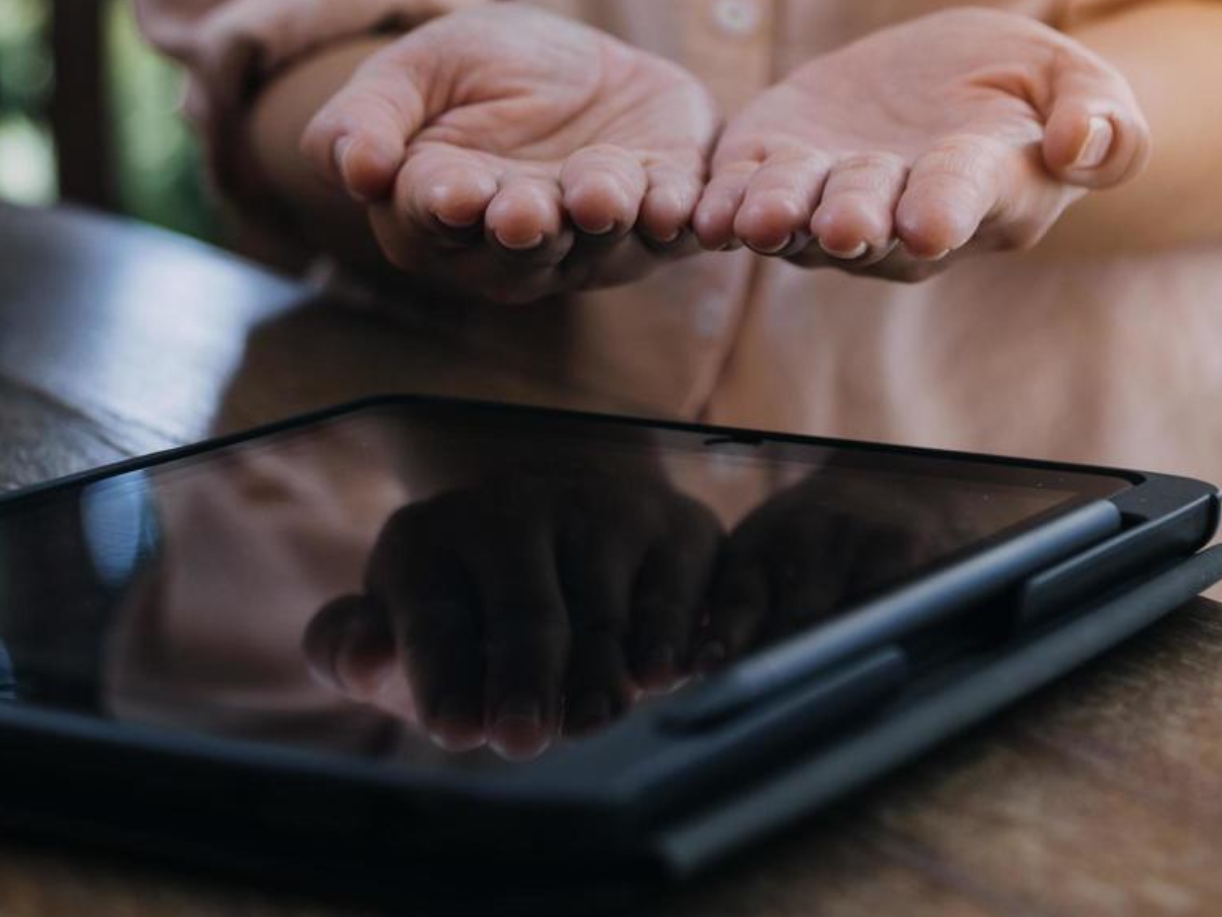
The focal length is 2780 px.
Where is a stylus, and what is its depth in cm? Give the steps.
Location: (893, 618)
Endpoints: (666, 721), (1115, 509)
Apparent span = √((1115 − 666)² + (721 − 509)²) = 497 px
Physical span ≈ 7.9 cm
Distance = focal length × physical span ÷ apparent span = 2780 × 7.9 ÷ 497 = 44.2 cm
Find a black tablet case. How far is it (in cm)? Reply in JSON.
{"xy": [365, 851], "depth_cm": 40.6}
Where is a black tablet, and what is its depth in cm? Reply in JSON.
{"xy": [404, 645], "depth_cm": 45.1}
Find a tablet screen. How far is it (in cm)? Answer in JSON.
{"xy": [380, 583], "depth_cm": 48.4}
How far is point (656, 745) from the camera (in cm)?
40.3
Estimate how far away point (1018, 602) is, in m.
0.47
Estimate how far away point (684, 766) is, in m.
0.40
